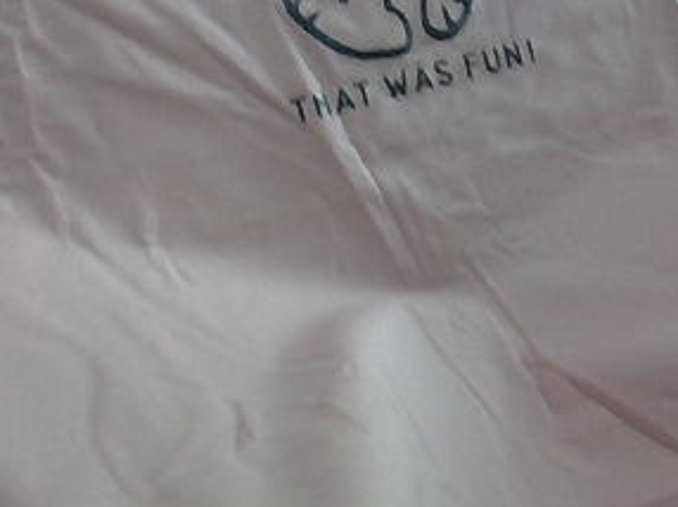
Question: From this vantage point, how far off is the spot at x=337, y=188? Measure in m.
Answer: 0.429 m

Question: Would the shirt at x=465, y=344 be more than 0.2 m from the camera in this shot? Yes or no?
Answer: yes

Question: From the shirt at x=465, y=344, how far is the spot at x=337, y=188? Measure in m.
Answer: 0.079 m

